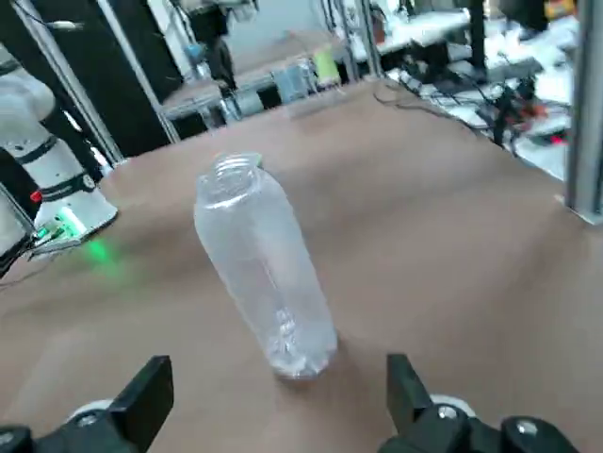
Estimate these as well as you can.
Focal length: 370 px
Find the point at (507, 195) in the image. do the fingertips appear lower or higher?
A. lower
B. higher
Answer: A. lower
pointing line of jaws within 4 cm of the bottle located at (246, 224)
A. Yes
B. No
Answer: B. No
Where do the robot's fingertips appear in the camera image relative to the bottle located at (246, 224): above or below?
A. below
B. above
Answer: A. below
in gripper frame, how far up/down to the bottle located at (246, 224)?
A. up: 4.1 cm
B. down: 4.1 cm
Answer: A. up: 4.1 cm
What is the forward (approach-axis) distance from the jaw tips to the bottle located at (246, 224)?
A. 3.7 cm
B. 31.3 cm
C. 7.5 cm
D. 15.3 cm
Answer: D. 15.3 cm
